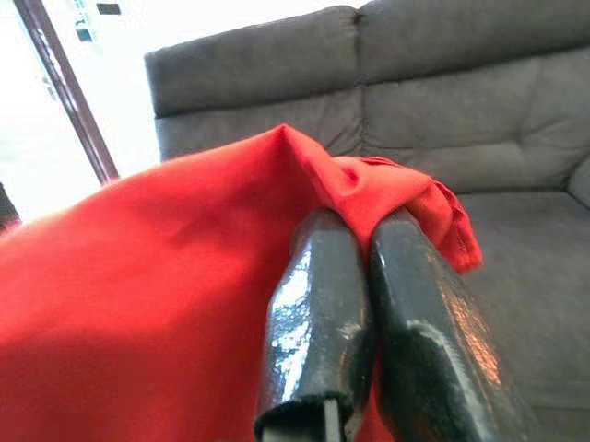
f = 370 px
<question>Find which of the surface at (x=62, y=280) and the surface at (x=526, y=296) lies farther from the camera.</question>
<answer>surface at (x=526, y=296)</answer>
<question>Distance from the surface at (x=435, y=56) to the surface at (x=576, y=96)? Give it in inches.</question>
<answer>12.5</answer>
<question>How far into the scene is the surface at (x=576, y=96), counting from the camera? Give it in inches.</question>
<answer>32.3</answer>
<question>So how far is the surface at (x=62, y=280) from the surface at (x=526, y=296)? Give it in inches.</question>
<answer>24.7</answer>
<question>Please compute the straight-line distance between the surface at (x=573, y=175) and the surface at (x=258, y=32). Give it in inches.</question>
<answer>32.5</answer>
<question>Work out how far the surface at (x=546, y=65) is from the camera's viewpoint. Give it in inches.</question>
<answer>32.9</answer>
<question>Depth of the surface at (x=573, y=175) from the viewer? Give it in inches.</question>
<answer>32.9</answer>
